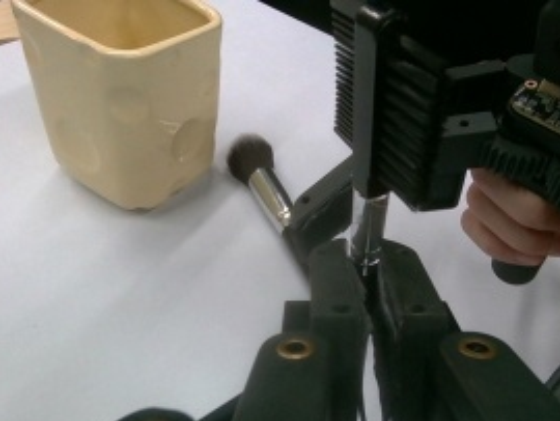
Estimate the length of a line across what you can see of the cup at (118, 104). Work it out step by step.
Actual size ~ 9.3 cm
Edge pixels: (40, 104), (216, 104)
Size in the image = 216 - 40 = 176 px
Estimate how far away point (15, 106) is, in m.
0.318
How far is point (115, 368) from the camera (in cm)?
21.8
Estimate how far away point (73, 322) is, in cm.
22.8
